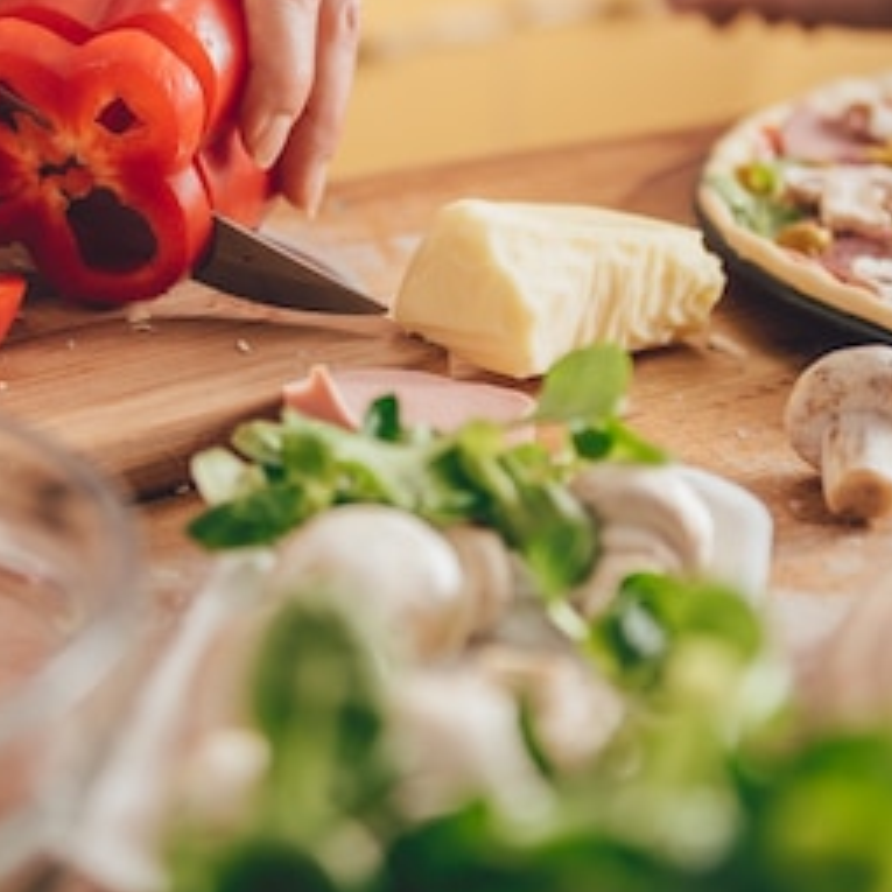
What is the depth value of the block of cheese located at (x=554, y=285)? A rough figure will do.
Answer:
0.75 m
